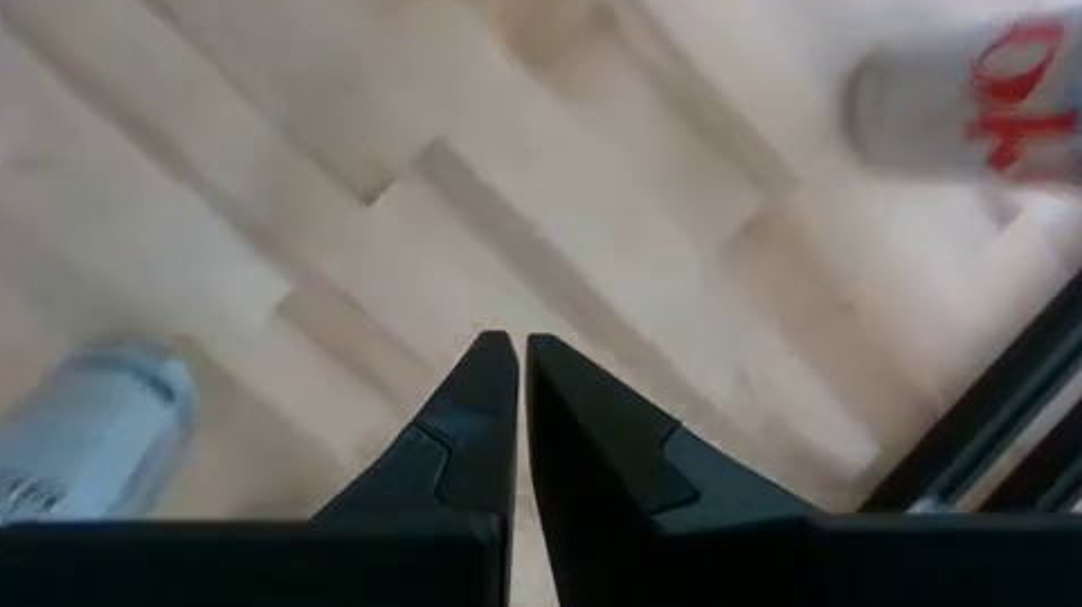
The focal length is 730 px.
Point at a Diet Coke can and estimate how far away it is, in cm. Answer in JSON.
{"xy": [1042, 97], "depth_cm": 23.9}
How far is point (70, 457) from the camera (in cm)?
18.9
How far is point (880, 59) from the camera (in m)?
0.33
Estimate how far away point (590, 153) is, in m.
0.32
